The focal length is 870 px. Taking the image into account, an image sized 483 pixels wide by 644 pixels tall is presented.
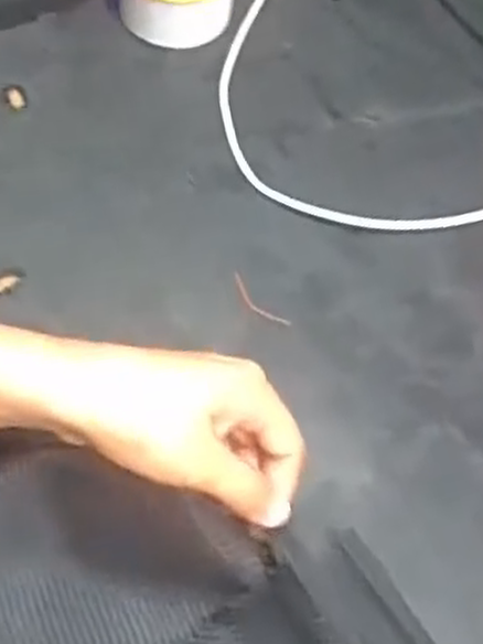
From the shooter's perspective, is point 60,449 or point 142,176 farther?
point 142,176

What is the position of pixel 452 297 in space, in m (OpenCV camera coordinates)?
(0.124, -0.016, 0.518)

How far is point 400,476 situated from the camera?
1.497 ft

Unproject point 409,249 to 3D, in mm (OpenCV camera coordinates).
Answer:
(102, -45, 532)

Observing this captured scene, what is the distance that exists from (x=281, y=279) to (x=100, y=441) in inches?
7.50

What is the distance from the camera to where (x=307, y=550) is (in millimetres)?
408

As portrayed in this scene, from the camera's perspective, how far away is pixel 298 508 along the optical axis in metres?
0.415

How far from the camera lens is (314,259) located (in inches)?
20.50

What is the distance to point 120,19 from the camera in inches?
23.39

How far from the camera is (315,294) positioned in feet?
1.673

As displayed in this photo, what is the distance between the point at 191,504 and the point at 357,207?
0.738 ft

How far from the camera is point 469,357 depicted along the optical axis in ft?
1.646

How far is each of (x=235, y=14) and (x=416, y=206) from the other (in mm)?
199

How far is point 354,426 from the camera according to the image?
1.515ft

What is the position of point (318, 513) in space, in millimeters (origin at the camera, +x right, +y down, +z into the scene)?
(35, 86, 422)

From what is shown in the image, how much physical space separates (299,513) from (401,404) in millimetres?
98

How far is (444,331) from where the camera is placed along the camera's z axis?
19.95 inches

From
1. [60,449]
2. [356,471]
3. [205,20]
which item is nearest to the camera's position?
[60,449]

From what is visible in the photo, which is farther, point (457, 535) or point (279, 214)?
point (279, 214)

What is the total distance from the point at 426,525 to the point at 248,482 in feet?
0.378

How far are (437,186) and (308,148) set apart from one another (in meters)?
0.087

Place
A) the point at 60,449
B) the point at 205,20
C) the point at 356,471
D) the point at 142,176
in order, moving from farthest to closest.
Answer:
the point at 205,20
the point at 142,176
the point at 356,471
the point at 60,449
